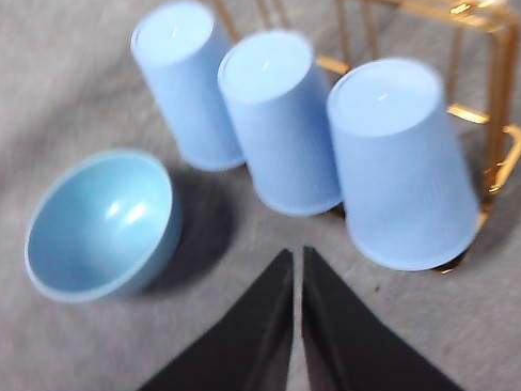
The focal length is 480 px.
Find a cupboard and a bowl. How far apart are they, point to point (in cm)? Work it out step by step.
Cupboard: at (501, 87), depth ~ 24.2 cm
Bowl: at (100, 227), depth ~ 40.4 cm
Difference in the image plane ~ 28.3 cm
Depth difference = 40.4 - 24.2 = 16.2 cm
Total distance = sqrt(difference in the image plane**2 + depth difference**2) = sqrt(28.3**2 + 16.2**2) = 32.6 cm
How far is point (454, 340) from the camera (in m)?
0.304
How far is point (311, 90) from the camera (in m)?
0.265
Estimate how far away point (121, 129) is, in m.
0.487
